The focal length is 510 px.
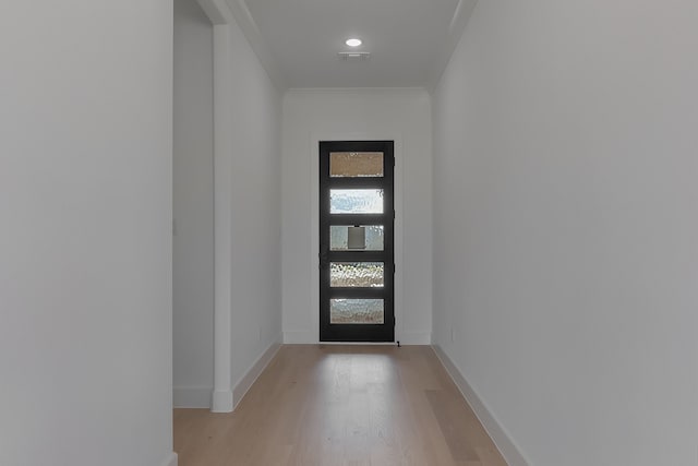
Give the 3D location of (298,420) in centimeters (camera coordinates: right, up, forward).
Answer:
(-31, -115, 314)

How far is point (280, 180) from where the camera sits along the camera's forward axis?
5.49m

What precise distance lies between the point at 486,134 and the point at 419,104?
2594 mm

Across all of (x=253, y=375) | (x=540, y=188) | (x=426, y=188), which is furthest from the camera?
(x=426, y=188)

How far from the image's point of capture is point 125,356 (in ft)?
6.08

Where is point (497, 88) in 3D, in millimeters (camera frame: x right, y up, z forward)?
(816, 789, 2816)

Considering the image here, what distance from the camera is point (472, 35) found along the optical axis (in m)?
3.42

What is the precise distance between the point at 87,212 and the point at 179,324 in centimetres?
203

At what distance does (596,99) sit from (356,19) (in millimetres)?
2531

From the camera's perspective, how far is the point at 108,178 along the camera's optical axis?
1720 mm

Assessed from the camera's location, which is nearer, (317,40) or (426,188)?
(317,40)

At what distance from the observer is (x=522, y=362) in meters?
2.36

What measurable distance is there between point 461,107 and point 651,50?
2.59 m

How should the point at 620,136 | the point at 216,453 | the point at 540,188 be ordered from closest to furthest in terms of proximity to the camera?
the point at 620,136 < the point at 540,188 < the point at 216,453

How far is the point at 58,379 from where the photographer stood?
1.45 m

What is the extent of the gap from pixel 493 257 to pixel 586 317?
1.21 meters

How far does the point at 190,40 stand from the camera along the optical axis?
3.47 meters

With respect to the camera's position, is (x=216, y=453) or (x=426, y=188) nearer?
(x=216, y=453)

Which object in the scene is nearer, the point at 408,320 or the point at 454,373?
the point at 454,373

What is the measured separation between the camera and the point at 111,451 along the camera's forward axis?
68.8 inches

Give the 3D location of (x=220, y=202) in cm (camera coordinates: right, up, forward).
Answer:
(-84, 20, 339)

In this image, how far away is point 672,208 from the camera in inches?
47.8

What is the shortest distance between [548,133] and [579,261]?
1.91 feet
